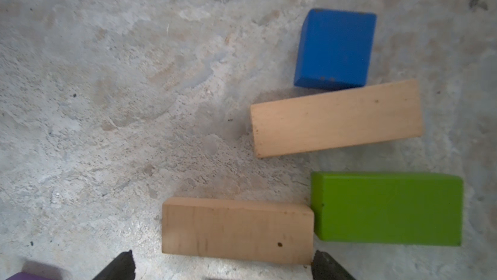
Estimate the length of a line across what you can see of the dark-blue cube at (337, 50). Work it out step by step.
Physical span ≈ 3.2 cm
Opposite edges: (299, 44), (370, 55)
Span in pixels = √((370 - 299)² + (55 - 44)²) = 72 px
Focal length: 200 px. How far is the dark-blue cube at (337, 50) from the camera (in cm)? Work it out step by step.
Depth = focal length × physical span / span in pixels = 200 × 3.2 / 72 = 8.9 cm
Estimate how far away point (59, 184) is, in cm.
12.5
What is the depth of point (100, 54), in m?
0.12
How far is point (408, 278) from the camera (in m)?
0.11
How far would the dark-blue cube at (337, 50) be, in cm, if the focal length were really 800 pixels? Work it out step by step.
Depth = focal length × physical span / span in pixels = 800 × 3.2 / 72 = 35.6 cm
